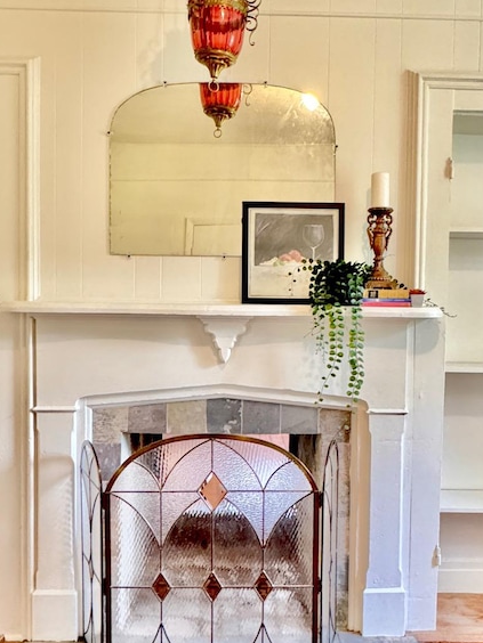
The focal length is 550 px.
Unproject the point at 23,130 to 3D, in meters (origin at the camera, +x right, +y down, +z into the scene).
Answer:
(-0.79, -0.69, 2.03)

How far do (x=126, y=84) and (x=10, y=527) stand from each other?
5.54 feet

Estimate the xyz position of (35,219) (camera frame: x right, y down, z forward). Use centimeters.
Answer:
(-75, -37, 204)

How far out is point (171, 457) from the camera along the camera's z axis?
207cm

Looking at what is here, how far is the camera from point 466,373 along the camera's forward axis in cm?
228

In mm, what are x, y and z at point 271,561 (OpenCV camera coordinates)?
(110, 887, 2030)

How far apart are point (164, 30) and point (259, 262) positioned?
2.99 feet

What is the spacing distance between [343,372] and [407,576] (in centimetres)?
82

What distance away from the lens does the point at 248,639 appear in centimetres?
193

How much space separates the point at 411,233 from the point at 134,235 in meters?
1.03

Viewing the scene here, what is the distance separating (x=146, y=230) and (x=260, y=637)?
150cm

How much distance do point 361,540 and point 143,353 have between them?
107 cm

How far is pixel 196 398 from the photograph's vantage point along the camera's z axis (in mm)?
2066

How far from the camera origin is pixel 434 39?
6.72 feet

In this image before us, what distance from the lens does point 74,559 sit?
203cm

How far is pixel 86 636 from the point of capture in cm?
201

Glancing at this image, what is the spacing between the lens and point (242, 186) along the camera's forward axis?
2.05 metres

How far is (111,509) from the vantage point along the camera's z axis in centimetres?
199
